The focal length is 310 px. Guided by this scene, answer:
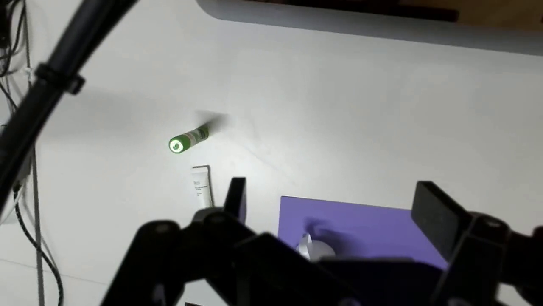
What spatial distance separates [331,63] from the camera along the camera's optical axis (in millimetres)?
504

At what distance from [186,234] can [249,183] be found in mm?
459

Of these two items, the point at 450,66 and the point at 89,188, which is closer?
the point at 450,66

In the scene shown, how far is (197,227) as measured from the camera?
11.6 cm

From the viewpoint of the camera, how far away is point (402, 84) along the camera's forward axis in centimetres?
49.7

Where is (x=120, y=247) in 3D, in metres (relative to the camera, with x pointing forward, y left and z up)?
(0.645, 0.316, -0.193)

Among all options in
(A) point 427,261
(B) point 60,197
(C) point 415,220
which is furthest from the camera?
(B) point 60,197

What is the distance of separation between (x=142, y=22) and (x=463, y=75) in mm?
529

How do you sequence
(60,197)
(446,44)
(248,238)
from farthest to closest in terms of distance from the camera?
(60,197) > (446,44) > (248,238)

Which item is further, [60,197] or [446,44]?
[60,197]

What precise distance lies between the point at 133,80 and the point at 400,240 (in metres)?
0.55

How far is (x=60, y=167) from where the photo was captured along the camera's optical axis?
621mm

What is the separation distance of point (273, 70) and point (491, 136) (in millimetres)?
366

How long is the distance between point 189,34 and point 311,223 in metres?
0.39

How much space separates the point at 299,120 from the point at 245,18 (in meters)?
0.19

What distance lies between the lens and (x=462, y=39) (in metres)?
0.47

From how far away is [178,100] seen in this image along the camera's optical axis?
1.816 ft

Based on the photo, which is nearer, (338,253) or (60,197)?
(338,253)

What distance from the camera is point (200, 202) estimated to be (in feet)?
1.93

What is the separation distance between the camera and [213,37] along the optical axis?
0.52 meters

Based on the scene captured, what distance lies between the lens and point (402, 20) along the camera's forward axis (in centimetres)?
47.5

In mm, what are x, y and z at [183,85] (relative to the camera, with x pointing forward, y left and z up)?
(546, 157, 121)

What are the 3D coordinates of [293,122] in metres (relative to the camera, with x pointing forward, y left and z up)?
(0.534, -0.035, 0.055)
